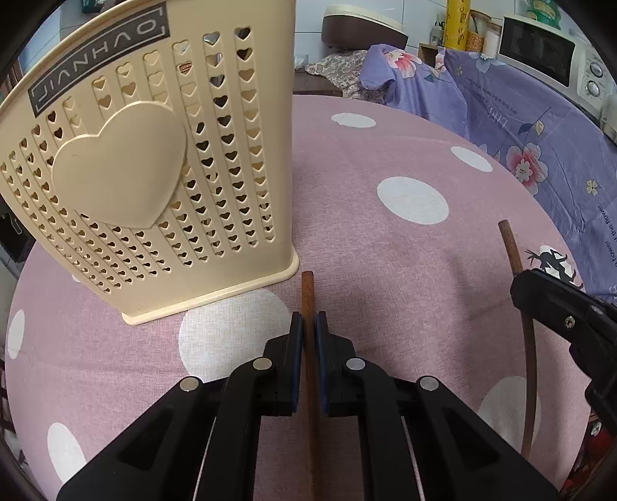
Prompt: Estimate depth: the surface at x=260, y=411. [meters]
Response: It's about 0.065 meters away.

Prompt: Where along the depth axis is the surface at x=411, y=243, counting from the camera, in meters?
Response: Roughly 0.165 meters.

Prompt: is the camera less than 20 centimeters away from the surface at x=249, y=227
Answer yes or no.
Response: yes

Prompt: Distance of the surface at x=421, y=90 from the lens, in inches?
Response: About 16.8 inches.

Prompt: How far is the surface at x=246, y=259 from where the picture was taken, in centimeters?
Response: 12.4 centimeters.

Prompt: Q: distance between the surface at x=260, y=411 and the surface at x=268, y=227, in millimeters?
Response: Just about 82 millimeters.

